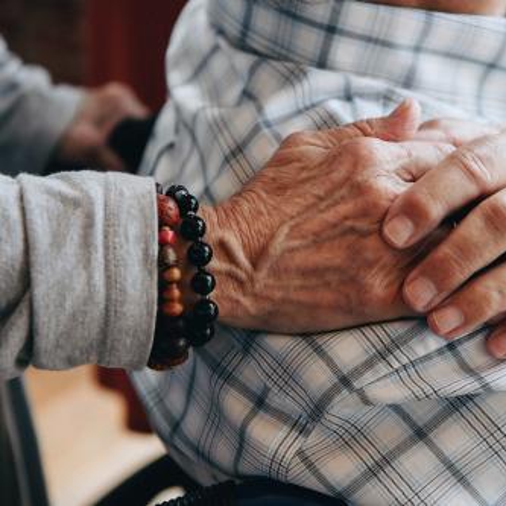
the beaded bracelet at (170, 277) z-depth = 20.8 in
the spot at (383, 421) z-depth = 22.0 in
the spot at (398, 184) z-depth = 22.3 in
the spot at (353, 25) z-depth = 23.7 in
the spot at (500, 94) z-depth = 25.8 in
